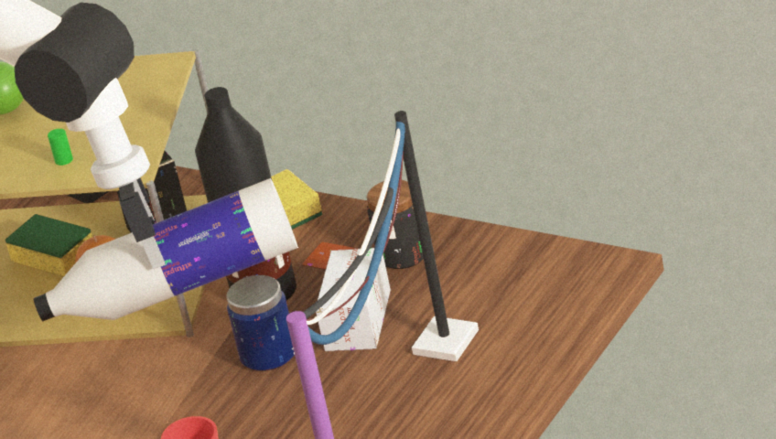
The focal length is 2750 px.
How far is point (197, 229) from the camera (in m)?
3.202
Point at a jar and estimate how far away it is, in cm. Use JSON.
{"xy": [260, 322], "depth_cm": 345.3}
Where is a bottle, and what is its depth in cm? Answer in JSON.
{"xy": [184, 252], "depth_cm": 319.8}
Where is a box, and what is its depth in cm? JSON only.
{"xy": [371, 310], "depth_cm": 348.8}
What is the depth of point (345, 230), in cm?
373.4
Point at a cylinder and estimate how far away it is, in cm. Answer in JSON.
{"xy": [59, 146], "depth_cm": 351.6}
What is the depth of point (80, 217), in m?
3.861
